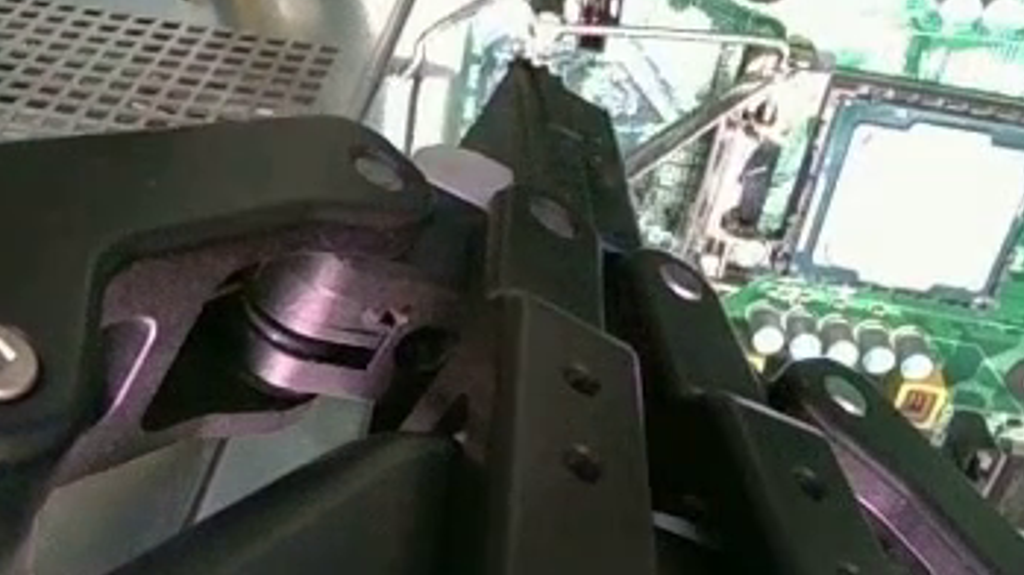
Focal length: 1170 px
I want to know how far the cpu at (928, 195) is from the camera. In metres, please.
About 0.21 m.
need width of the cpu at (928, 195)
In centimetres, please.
I'd estimate 4 cm.
